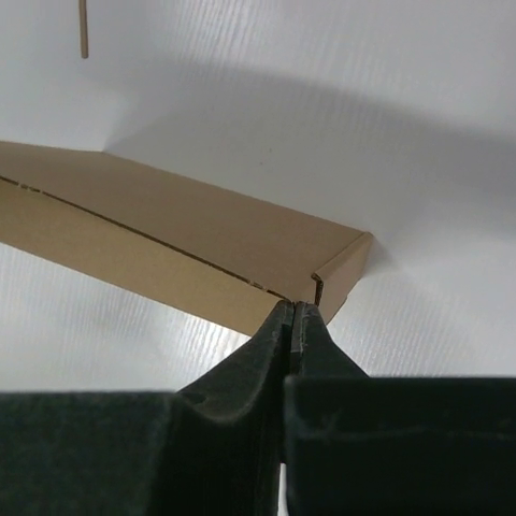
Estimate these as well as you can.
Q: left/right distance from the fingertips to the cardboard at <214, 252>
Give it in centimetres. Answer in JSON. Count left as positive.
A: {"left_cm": 3.2}
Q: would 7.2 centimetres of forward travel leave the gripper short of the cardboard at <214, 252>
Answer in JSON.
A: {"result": false}
